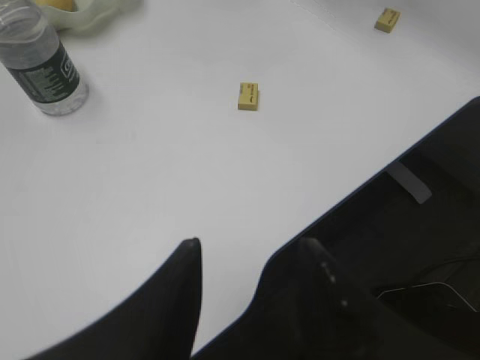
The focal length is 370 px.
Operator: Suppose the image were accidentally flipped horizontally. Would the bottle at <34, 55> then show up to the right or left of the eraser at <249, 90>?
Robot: Right
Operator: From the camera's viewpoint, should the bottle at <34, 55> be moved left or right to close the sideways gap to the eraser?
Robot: Right
